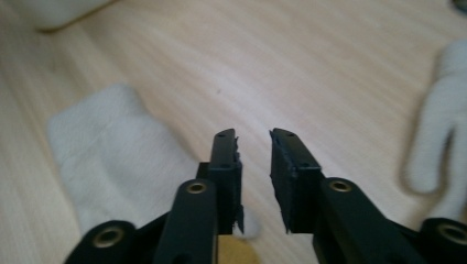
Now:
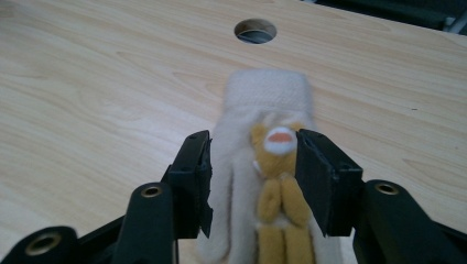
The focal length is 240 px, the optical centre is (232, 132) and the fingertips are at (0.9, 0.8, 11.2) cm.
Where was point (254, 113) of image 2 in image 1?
out of view
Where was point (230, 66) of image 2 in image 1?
[442, 36]
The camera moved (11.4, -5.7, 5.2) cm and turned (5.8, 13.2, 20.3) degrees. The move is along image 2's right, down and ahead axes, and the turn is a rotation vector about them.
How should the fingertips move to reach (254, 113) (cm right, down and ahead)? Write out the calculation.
Same point in image 1: out of view, so can't triangulate
Depth by eye ~ 19.1 cm
Right of the camera = (x - centre x) * depth / focal length = (254 - 232) * 19.1 / 240 = 1.8 cm
Down from the camera = (y - centre y) * depth / focal length = (113 - 132) * 19.1 / 240 = -1.5 cm
From the fingertips = (right, down, depth) - fingertips = (1.8, -1.5, 19.1) - (0.9, 0.8, 11.2) = (0.9, -2.3, 7.9) cm
Is that point where the fingertips would close? no
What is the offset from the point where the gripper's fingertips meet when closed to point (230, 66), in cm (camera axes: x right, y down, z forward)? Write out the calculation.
Same point in image 1: (442, 36)
Lens distortion: small
With the camera's turn undone = (442, 36) rotated by (-5.8, -13.2, -20.3) degrees = (322, 27)
Parallax in x = 322 - 230 = 92 px
Pixels from centre = 322 - 232 = 90 px
Depth = (focal length * move right - pixels from centre * move ahead) / parallax = (240 * 11.4 - 90 * 5.2) / 92 = (2736 - 468) / 92 = 2268 / 92 = 24.7 cm
Right of the camera = (x - centre x) * depth / focal length = (230 - 232) * 24.7 / 240 = -0.2 cm
Down from the camera = (y - centre y) * depth / focal length = (66 - 132) * 24.7 / 240 = -6.8 cm
From the fingertips = (right, down, depth) - fingertips = (-0.2, -6.8, 24.7) - (0.9, 0.8, 11.2) = (-1.1, -7.6, 13.5) cm
Is that point where the fingertips would close? no
